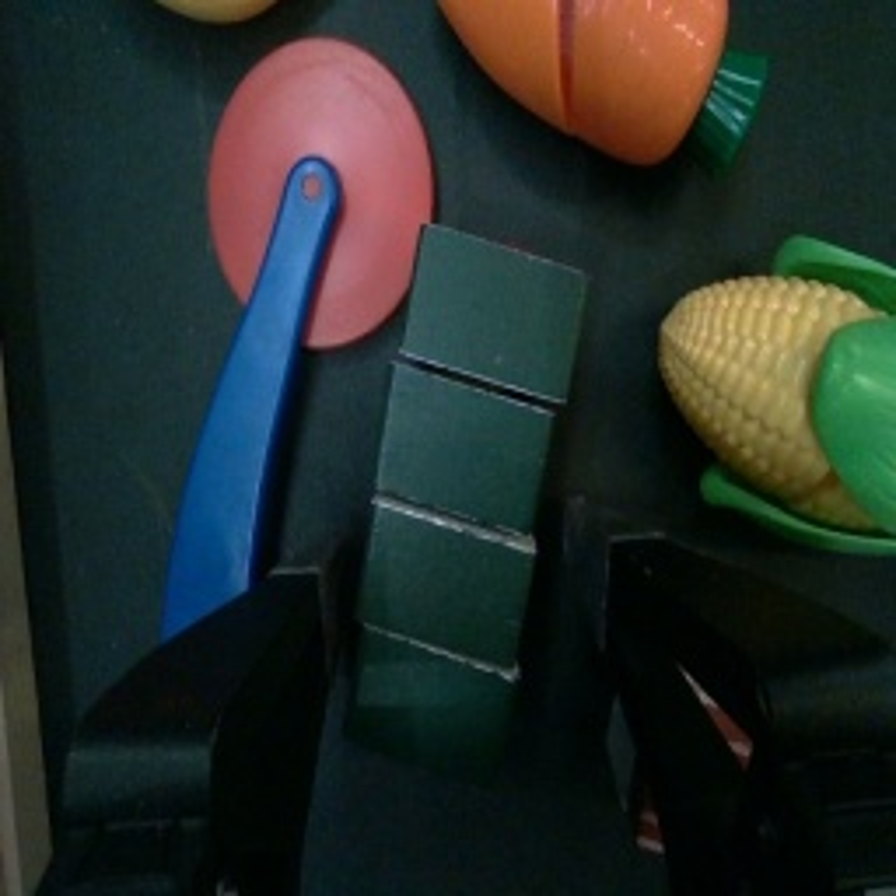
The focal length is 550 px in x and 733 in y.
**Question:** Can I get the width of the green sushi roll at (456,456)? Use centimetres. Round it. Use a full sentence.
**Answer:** For the green sushi roll at (456,456), the width is 3 cm.

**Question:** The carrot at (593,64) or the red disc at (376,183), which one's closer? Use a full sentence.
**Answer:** Of the red disc at (376,183) and the carrot at (593,64), nearest the camera position is the carrot.

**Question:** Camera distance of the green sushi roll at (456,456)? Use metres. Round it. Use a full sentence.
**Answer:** The distance from the camera to the green sushi roll at (456,456) is 0.12 m.

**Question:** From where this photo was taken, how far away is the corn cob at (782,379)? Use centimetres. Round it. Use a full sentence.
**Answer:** From the viewpoint of this photo, the corn cob at (782,379) is 11 cm away.

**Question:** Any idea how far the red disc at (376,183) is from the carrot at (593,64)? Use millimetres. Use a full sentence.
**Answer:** The straight-line distance between the red disc at (376,183) and the carrot at (593,64) is 54 mm.

